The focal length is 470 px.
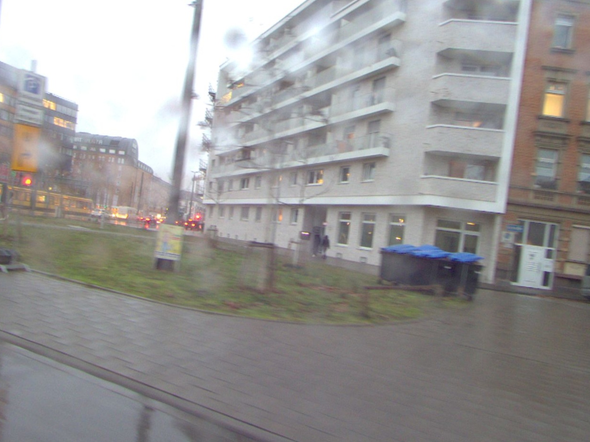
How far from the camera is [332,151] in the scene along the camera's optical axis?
34843mm

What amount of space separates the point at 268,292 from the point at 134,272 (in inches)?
155

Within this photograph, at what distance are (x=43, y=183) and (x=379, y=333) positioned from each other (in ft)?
23.3

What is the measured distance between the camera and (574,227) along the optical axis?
1055 inches

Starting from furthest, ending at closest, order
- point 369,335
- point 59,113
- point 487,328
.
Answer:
point 487,328 → point 59,113 → point 369,335

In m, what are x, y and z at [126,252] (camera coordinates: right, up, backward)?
(-5.89, -1.05, -16.09)

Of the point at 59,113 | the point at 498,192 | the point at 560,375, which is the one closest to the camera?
the point at 560,375

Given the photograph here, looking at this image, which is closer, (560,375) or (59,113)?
(560,375)

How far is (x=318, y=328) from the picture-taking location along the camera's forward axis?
25.0ft

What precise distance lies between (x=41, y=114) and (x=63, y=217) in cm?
202

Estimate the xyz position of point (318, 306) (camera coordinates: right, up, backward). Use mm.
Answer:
(467, -1667, -9412)

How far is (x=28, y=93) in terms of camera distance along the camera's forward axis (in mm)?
8922

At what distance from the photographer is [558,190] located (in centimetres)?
2644

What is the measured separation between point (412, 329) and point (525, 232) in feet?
68.9

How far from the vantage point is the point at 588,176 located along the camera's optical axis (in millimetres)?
27003

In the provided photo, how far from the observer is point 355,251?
32687 millimetres

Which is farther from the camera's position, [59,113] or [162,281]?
[162,281]

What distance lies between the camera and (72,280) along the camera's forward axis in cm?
902

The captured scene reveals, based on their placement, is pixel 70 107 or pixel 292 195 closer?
pixel 70 107

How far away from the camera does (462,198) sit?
86.4ft

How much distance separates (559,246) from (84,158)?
84.2ft

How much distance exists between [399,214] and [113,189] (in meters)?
22.4

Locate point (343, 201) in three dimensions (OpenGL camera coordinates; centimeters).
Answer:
(345, 133, -3364)
